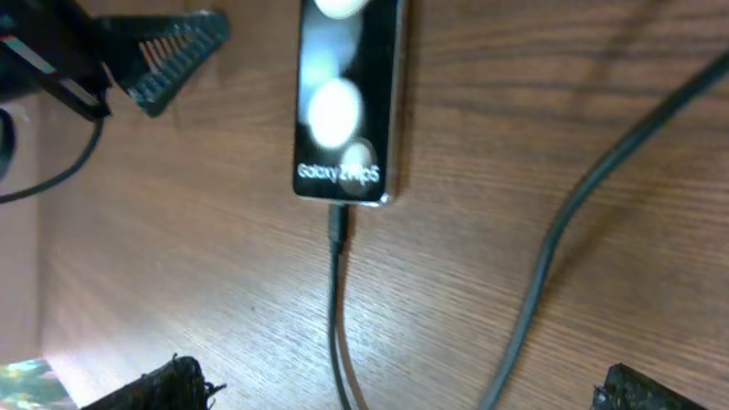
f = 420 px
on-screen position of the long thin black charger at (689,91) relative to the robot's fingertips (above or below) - Above
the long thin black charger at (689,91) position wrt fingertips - Right 0.08 m; up 0.06 m; forward 0.05 m
